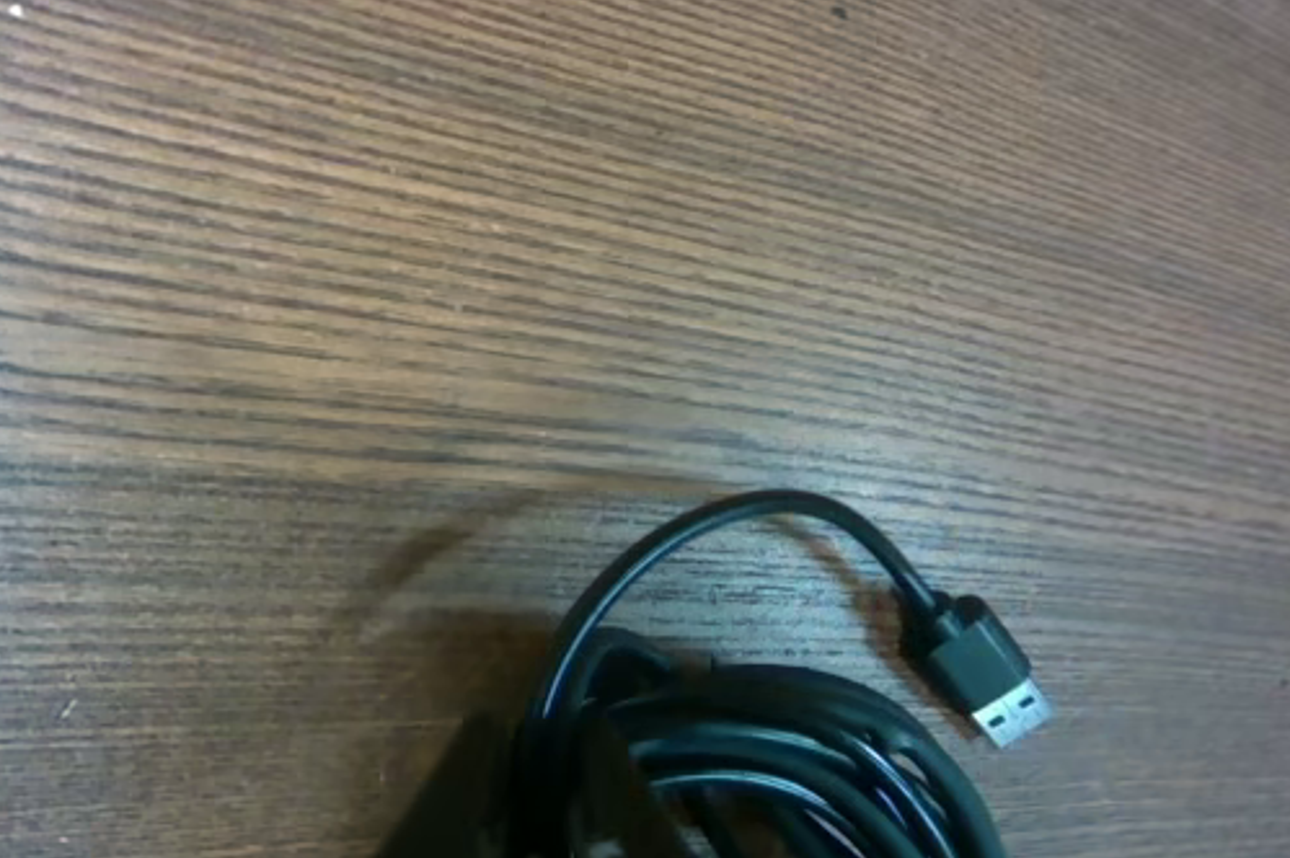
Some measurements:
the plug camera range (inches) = 5
